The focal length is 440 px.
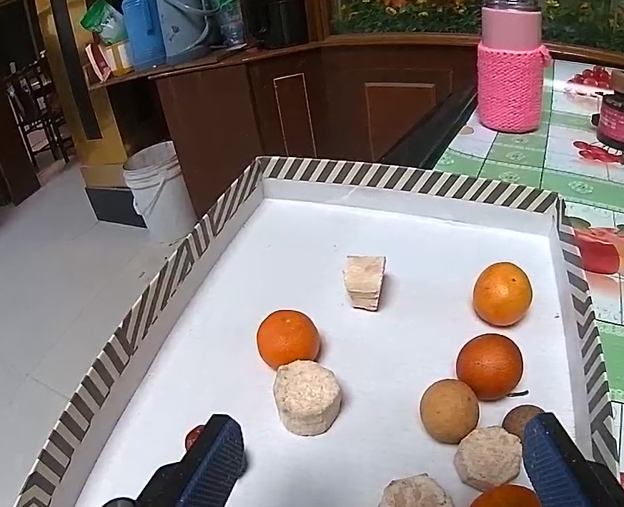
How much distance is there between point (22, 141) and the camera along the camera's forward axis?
117.67 inches

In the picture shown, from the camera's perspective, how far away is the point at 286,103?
1.408 m

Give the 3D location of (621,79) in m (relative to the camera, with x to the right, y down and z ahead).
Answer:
(0.321, -0.202, 0.364)

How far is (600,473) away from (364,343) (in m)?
0.156

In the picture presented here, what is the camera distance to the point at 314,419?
175 mm

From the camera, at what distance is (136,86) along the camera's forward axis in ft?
5.868

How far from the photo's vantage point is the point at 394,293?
0.819 feet

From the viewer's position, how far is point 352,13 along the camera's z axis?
1.280m

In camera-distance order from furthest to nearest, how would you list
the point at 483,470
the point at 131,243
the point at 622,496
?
the point at 131,243 → the point at 483,470 → the point at 622,496

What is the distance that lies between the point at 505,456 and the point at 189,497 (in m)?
0.124

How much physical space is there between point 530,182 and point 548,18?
1.059 m

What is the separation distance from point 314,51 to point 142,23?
25.91 inches

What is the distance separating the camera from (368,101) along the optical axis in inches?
53.93

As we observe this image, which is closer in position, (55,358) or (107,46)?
(55,358)

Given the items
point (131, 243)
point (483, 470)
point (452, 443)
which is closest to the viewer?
point (483, 470)

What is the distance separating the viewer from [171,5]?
1.248m

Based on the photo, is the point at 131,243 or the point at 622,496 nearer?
the point at 622,496

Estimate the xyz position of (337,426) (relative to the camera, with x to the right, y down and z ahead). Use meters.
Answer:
(0.010, 0.077, 0.185)

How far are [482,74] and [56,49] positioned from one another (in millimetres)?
2039

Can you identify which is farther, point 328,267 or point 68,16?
point 68,16

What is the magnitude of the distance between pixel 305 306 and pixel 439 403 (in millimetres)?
104

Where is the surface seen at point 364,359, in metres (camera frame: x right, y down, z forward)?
(0.026, 0.053, 0.214)

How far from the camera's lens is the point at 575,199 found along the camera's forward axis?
12.78 inches
